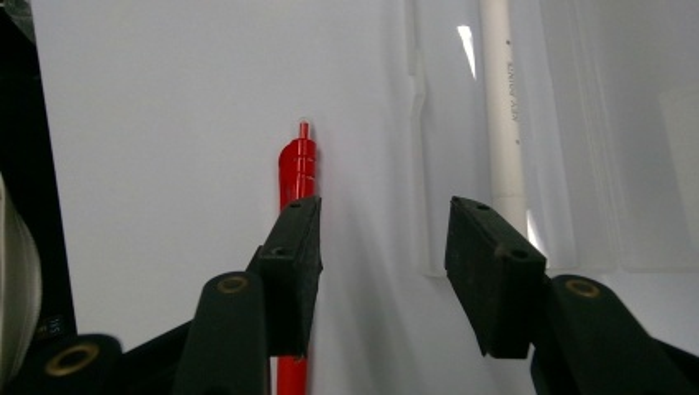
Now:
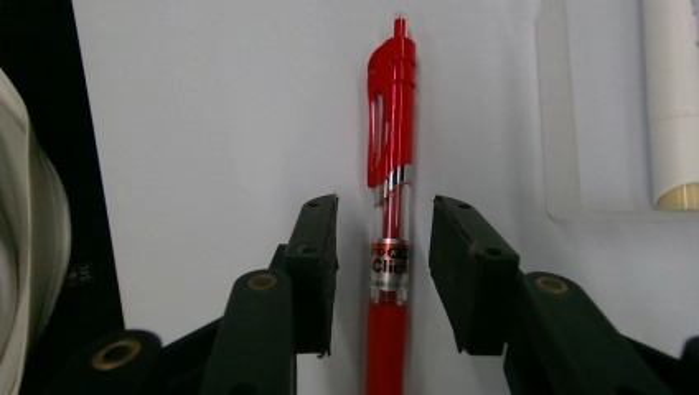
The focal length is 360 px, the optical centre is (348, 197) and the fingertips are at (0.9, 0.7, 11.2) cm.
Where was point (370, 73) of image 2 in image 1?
[280, 167]
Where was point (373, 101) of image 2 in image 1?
[282, 189]
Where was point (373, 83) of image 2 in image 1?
[282, 175]
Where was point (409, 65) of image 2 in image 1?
[310, 161]
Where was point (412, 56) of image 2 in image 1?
[313, 154]
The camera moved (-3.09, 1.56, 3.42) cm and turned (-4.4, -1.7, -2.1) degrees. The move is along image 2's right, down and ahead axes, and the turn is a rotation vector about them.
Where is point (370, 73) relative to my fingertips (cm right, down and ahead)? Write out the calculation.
Match in image 1: (280, 167)
Lens distortion: small
Corrected for the turn = (280, 167) rotated by (4.4, 1.7, 2.1) degrees = (292, 137)
Disparity in x = 292 − 370 = -78 px
Pixels from centre = 292 − 348 = -56 px
Depth = (focal length × move right − pixels from centre × move ahead) ÷ disparity = (360 × (-3.09) − (-56) × 3.42) ÷ (-78) = (-1112.4 − (-191.52)) ÷ (-78) = -920.88 ÷ (-78) = 11.8 cm
Right of the camera = (x − centre x) × depth ÷ focal length = (370 − 348) × 11.8 ÷ 360 = 0.7 cm
Down from the camera = (y − centre y) × depth ÷ focal length = (73 − 197) × 11.8 ÷ 360 = -4.1 cm
From the fingertips = (right, down, depth) − fingertips = (0.7, -4.1, 11.8) − (0.9, 0.7, 11.2) = (-0.2, -4.8, 0.6) cm
Between the fingers? no
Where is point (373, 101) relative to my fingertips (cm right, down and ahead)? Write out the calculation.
Match in image 1: (282, 189)
Lens distortion: small
Corrected for the turn = (282, 189) rotated by (4.4, 1.7, 2.1) degrees = (294, 159)
Disparity in x = 294 − 373 = -79 px
Pixels from centre = 294 − 348 = -54 px
Depth = (focal length × move right − pixels from centre × move ahead) ÷ disparity = (360 × (-3.09) − (-54) × 3.42) ÷ (-79) = (-1112.4 − (-184.68)) ÷ (-79) = -927.72 ÷ (-79) = 11.7 cm
Right of the camera = (x − centre x) × depth ÷ focal length = (373 − 348) × 11.7 ÷ 360 = 0.8 cm
Down from the camera = (y − centre y) × depth ÷ focal length = (101 − 197) × 11.7 ÷ 360 = -3.1 cm
From the fingertips = (right, down, depth) − fingertips = (0.8, -3.1, 11.7) − (0.9, 0.7, 11.2) = (-0.1, -3.8, 0.5) cm
Between the fingers? no
